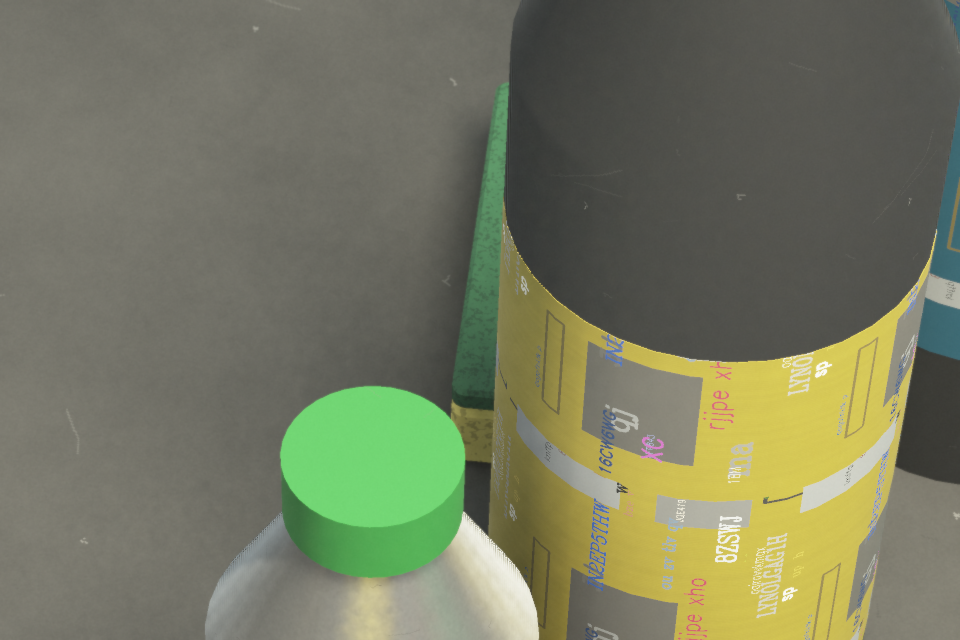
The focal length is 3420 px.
* **pixel 433,563 camera distance (cm):** 56.2
* **pixel 836,553 depth value (cm):** 62.7
* **farthest of pixel 325,362 and pixel 716,628:** pixel 325,362
* **more remote of pixel 46,460 and pixel 684,145:** pixel 46,460
* **camera range to pixel 932,265 (cm):** 70.8
